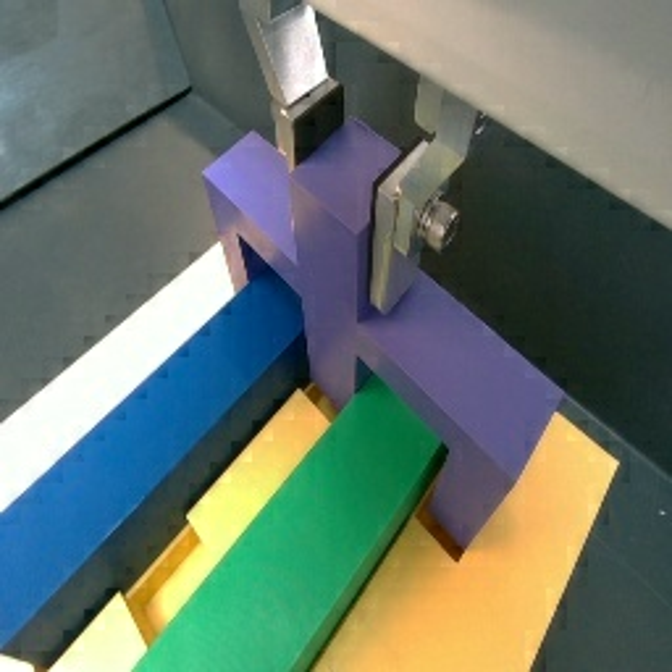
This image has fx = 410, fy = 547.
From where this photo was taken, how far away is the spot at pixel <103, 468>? 16.3 cm.
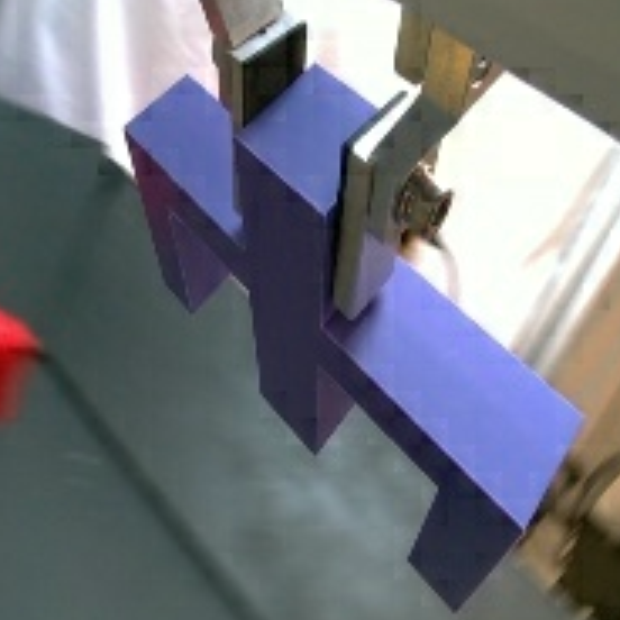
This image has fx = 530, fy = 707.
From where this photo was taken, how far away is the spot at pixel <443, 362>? 14.3 cm.
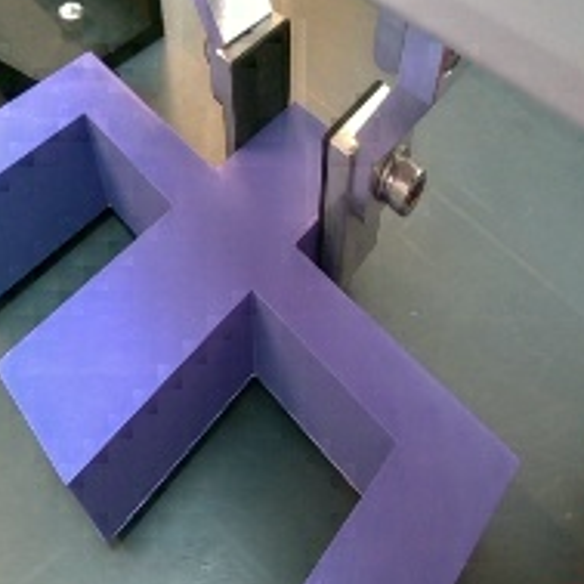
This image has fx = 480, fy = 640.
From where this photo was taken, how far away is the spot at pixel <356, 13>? 23.8 cm.
